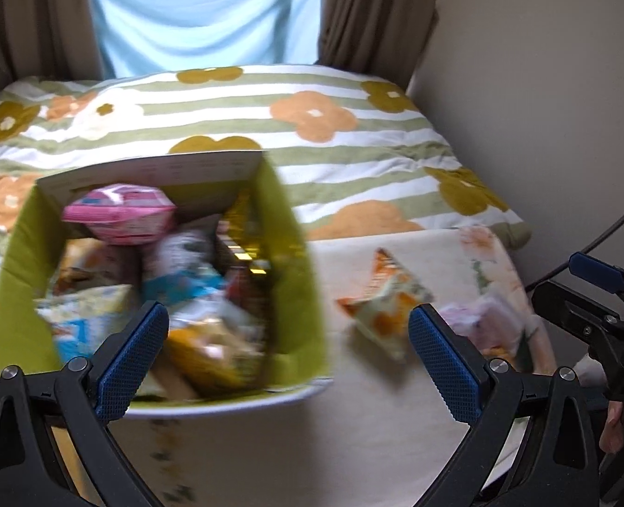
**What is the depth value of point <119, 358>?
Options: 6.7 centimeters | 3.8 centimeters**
6.7 centimeters

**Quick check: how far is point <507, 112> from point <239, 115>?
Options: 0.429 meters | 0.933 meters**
0.933 meters

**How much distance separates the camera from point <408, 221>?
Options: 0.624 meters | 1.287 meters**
0.624 meters

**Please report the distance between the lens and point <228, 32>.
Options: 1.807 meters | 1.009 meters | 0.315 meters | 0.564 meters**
1.009 meters

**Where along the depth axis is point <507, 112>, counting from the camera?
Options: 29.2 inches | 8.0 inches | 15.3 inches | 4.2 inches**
29.2 inches

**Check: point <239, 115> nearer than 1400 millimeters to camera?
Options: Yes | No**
Yes

